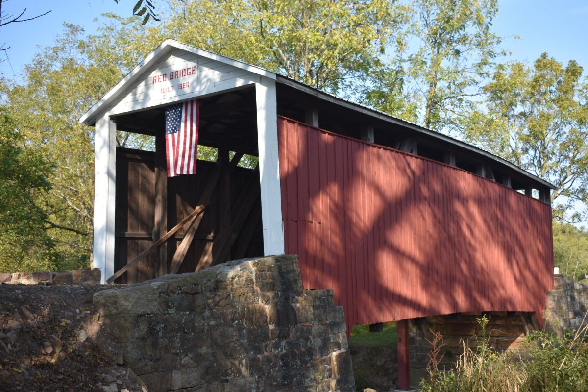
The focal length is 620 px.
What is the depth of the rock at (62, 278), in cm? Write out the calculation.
Edges: (52, 278), (72, 278)
Real size: about 26.8 cm
Size in pixels = 72 - 52 = 20 px
Depth = focal length * real size / size in pixels = 620 * 26.8 / 20 = 830.8 cm
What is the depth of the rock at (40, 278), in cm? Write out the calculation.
Edges: (32, 278), (51, 277)
Real size: about 24.4 cm
Size in pixels = sqrt((51 - 32)^2 + (278 - 277)^2) = 19 px
Depth = focal length * real size / size in pixels = 620 * 24.4 / 19 = 796.2 cm
